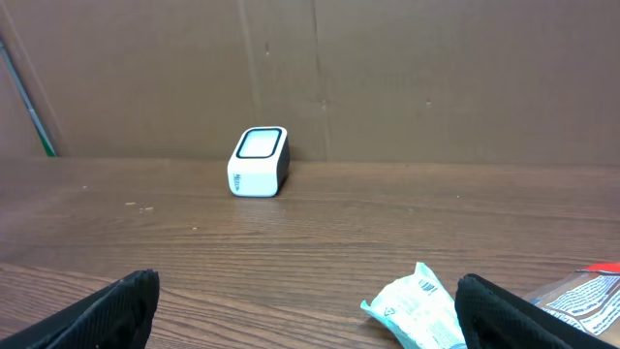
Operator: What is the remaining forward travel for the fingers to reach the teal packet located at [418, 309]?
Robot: 5 in
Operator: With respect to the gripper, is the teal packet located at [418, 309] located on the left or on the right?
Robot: Right
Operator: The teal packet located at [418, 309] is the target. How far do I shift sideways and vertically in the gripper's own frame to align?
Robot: 4 in to the right / 6 in down
